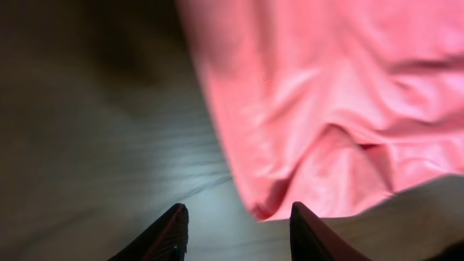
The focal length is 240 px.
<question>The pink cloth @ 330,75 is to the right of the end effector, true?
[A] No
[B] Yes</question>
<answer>[B] Yes</answer>
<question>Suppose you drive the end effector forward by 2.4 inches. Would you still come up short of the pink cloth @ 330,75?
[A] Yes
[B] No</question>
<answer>[A] Yes</answer>
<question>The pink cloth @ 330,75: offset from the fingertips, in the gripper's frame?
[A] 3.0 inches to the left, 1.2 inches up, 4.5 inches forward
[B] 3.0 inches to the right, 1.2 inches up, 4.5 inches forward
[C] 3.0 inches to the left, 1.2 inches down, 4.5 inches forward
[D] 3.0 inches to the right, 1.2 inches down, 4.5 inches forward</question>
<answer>[B] 3.0 inches to the right, 1.2 inches up, 4.5 inches forward</answer>
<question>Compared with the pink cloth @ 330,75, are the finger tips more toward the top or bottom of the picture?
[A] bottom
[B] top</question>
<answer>[A] bottom</answer>
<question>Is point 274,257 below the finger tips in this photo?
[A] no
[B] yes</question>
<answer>[B] yes</answer>
